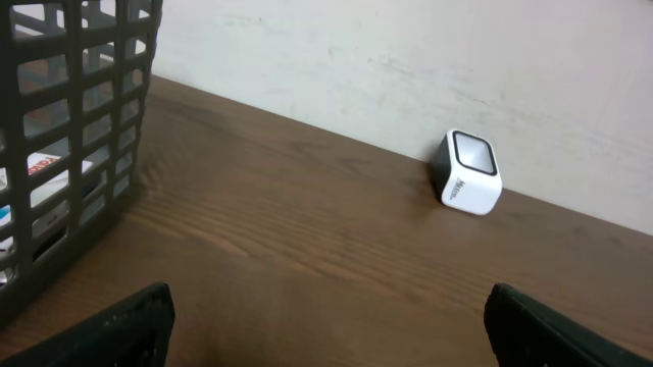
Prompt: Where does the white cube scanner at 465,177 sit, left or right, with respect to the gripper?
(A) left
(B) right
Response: (B) right

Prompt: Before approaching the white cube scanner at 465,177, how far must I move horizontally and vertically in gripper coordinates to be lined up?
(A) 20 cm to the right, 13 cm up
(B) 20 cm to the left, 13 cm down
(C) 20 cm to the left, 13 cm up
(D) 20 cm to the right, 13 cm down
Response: (D) 20 cm to the right, 13 cm down

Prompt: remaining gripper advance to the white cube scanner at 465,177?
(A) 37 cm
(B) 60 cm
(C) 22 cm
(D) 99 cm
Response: (A) 37 cm

